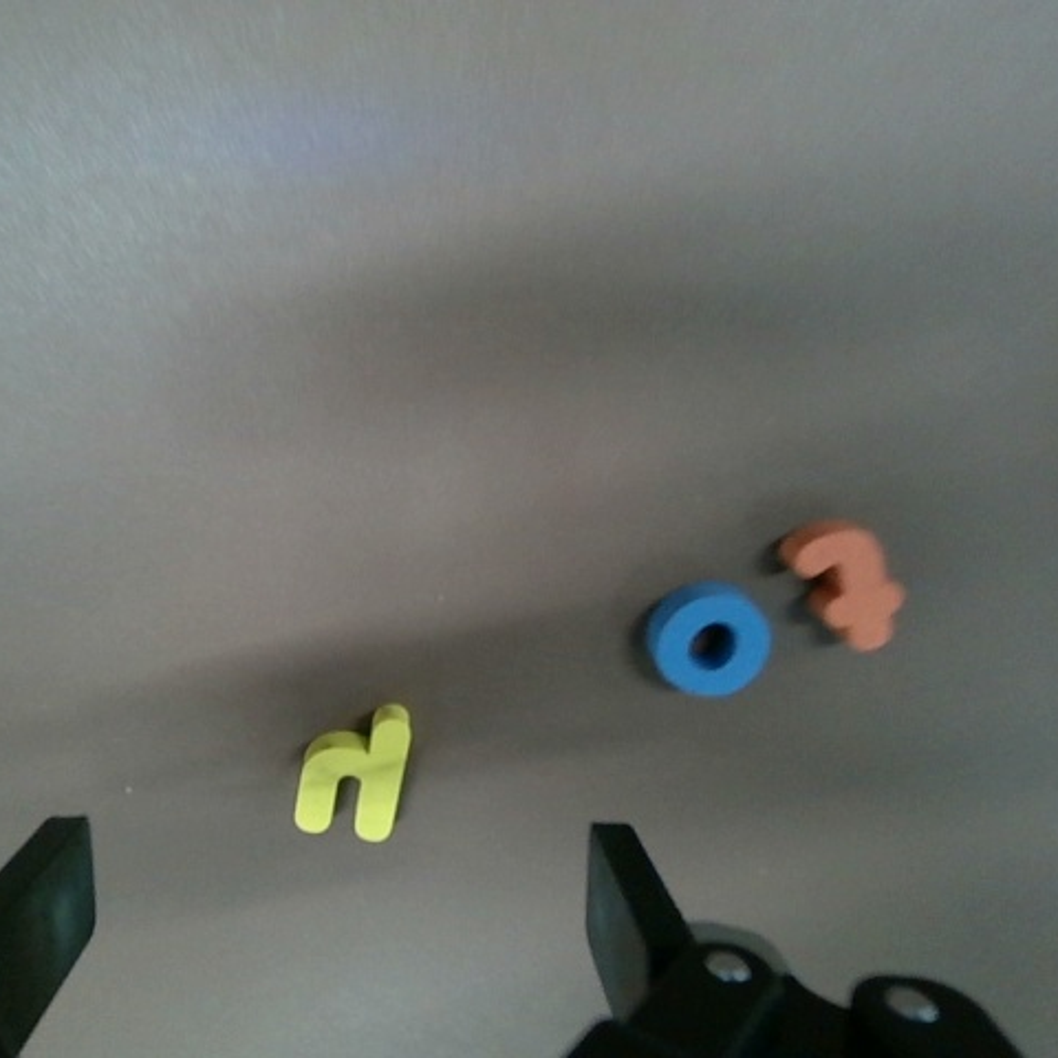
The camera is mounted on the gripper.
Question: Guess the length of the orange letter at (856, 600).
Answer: It measures roughly 1.3 inches.

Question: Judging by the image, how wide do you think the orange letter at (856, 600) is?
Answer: Roughly 0.7 inches.

